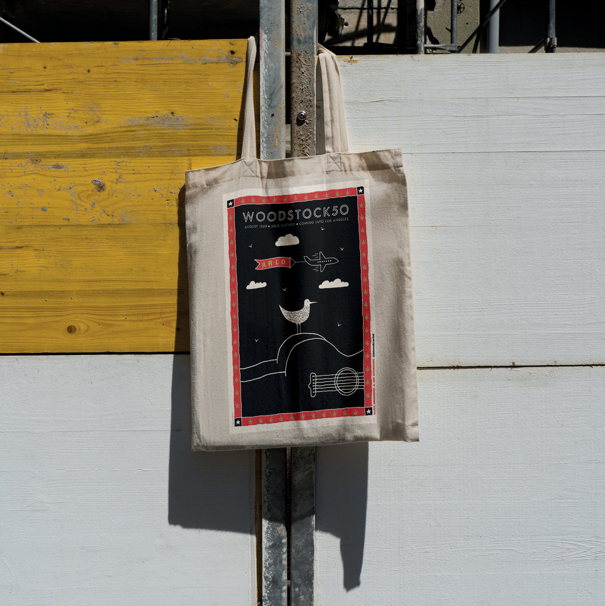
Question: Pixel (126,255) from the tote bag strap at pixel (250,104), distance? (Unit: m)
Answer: 0.33 metres

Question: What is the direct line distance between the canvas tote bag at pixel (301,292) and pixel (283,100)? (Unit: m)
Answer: 0.33 metres

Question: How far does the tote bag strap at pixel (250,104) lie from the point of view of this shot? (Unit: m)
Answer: 1.19 metres

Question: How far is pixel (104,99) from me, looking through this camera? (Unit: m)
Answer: 1.21 metres

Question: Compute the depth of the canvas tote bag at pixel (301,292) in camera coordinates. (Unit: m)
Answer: 1.15 metres

